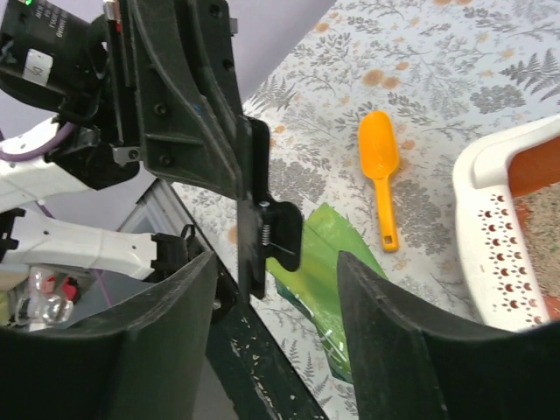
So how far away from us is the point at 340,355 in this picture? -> 31.7 cm or so.
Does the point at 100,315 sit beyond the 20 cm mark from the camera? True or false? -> False.
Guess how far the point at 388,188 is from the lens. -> About 52.3 cm.
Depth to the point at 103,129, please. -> Roughly 28.6 cm.
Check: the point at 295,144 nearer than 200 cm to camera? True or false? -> True.
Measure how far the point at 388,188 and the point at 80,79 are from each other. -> About 41.9 cm.
